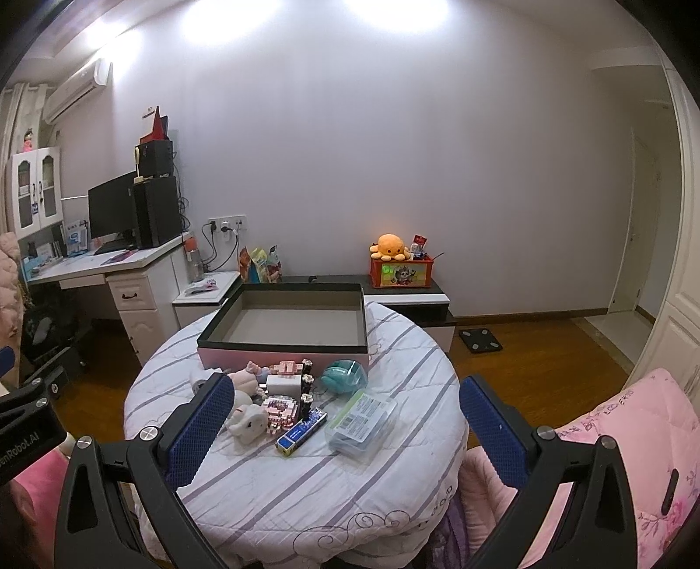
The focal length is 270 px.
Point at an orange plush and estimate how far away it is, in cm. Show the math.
Position in the image: (390, 247)
Edges: (369, 248), (405, 247)
Size in pixels = sqrt((405 - 369)**2 + (248 - 247)**2) = 36 px
Actual size ~ 19.1 cm
Depth = focal length * actual size / size in pixels = 270 * 19.1 / 36 = 143.2 cm
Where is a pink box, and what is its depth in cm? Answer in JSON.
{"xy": [266, 324], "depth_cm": 53.2}
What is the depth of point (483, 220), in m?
1.493
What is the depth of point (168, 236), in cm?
122.5
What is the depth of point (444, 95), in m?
1.149
